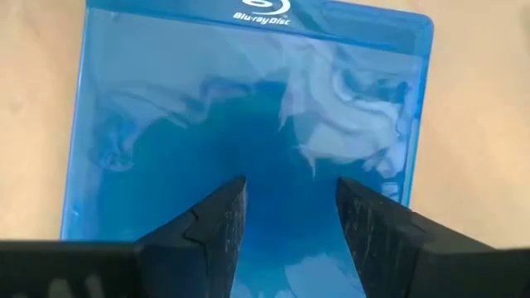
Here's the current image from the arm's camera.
the blue jewel case at x=248, y=124 z distance from camera: 10 cm
the blue jewel case at x=248, y=124 lateral side: left
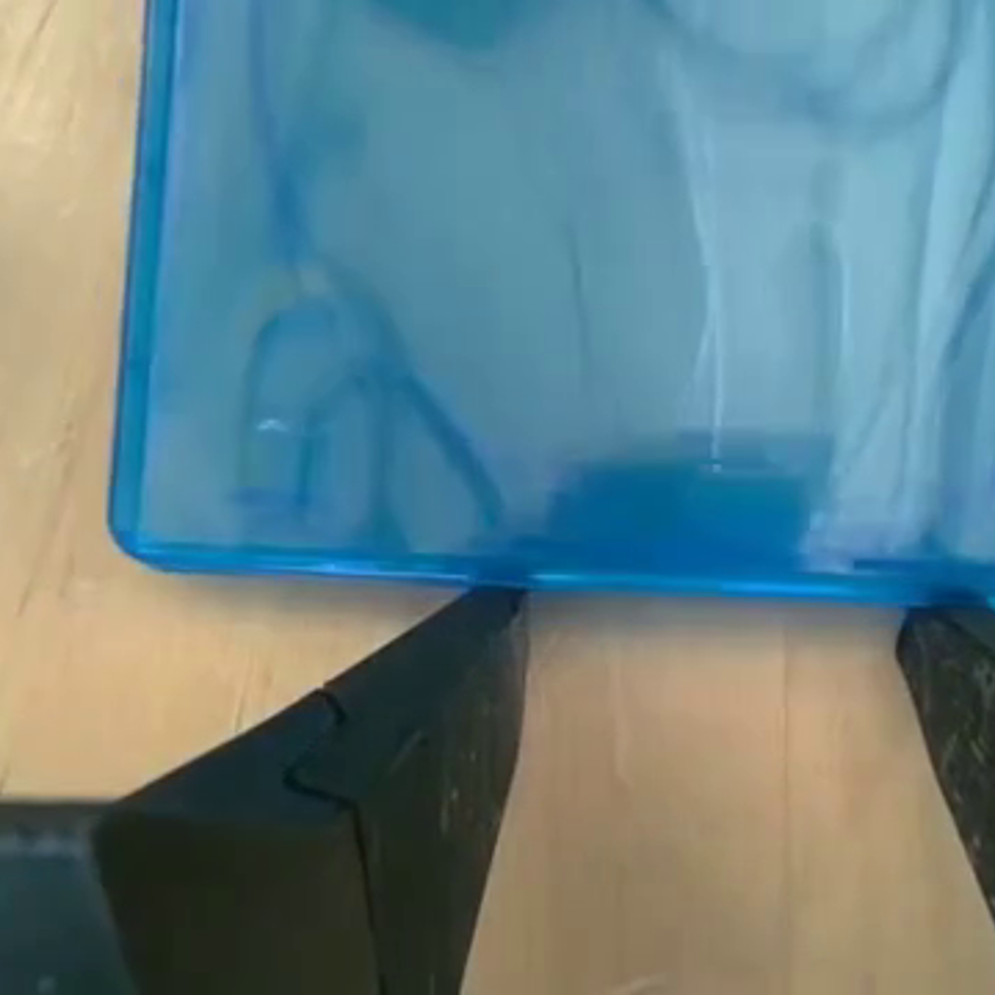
the translucent blue jewel case at x=827, y=277 z distance from camera: 12 cm
the translucent blue jewel case at x=827, y=277 lateral side: right
